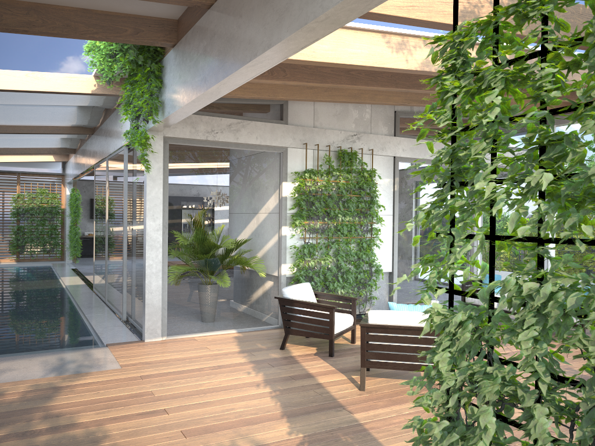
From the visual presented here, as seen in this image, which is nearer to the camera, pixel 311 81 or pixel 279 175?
pixel 311 81

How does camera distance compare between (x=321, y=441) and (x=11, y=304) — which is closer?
(x=321, y=441)

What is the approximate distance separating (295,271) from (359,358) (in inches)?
80.1

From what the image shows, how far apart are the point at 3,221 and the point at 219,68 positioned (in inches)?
874

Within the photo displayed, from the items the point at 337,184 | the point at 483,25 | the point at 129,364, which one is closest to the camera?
the point at 483,25

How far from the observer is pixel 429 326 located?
6.73ft

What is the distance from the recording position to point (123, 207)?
316 inches

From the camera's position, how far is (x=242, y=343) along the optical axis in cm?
658

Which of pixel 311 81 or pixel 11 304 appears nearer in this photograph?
pixel 311 81

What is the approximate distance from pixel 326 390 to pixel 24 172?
54.3 ft

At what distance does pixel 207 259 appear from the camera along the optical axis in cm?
704

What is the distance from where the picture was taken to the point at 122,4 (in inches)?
194

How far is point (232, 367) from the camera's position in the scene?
551 cm

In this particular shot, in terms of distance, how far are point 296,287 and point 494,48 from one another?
16.1 ft

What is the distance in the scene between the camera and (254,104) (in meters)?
7.33

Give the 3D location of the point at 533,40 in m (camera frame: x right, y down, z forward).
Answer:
(0.86, -0.66, 1.87)

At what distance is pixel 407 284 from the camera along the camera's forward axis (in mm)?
8706

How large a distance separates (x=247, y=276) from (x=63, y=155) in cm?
1251

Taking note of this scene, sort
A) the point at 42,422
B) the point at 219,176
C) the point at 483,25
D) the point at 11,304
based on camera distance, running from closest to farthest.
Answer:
the point at 483,25, the point at 42,422, the point at 219,176, the point at 11,304

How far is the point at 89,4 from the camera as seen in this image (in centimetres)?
487

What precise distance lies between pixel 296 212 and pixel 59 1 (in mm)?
3953

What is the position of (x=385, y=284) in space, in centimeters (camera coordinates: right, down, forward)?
(146, 102, 855)

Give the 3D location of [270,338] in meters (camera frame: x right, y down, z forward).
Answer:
(-0.36, 1.54, 6.89)
